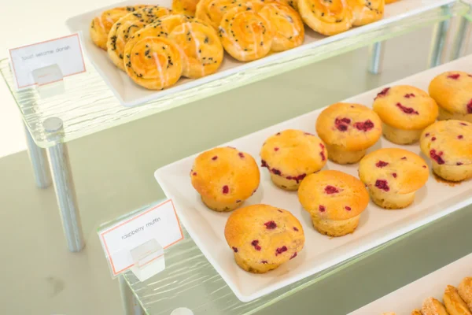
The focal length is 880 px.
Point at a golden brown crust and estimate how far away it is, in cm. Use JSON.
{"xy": [349, 126], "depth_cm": 97.7}
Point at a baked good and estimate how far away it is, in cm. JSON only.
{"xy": [263, 237], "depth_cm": 86.7}
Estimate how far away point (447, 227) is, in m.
1.137
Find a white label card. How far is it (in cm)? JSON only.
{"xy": [140, 235], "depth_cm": 84.6}
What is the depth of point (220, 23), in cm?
104.3
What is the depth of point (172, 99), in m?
1.015
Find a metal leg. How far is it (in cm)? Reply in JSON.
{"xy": [64, 185], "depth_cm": 108.5}
